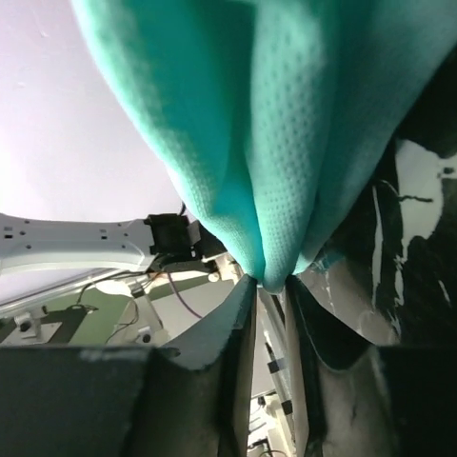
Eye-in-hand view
[request] I need the distance between the fingertips and the teal cloth at x=270, y=104. A rough figure will do. Don't use digits.
[reply] Ten centimetres
